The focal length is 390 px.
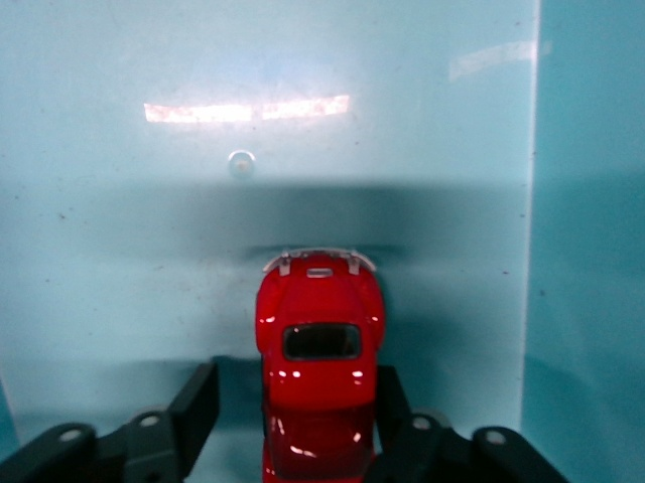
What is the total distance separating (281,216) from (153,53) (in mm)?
72

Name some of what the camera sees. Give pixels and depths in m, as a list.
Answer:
- red beetle toy (319, 362): 0.119 m

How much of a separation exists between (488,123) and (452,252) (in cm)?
5.0

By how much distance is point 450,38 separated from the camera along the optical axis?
5.39 inches

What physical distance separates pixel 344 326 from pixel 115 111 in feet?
0.359

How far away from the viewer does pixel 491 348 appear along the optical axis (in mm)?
165

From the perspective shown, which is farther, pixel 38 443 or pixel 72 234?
pixel 72 234

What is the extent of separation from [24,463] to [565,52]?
195 millimetres

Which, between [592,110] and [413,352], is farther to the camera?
[413,352]

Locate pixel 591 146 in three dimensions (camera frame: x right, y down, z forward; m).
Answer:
(0.083, -0.030, 0.121)

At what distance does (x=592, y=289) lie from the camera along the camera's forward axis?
125 mm

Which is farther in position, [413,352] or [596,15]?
[413,352]

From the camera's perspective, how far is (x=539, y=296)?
152 mm

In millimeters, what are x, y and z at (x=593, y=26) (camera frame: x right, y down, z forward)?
(80, -65, 116)

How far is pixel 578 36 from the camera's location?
0.396 feet

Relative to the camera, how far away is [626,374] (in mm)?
116

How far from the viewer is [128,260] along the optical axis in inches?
5.89

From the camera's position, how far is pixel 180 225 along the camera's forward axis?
0.484 feet
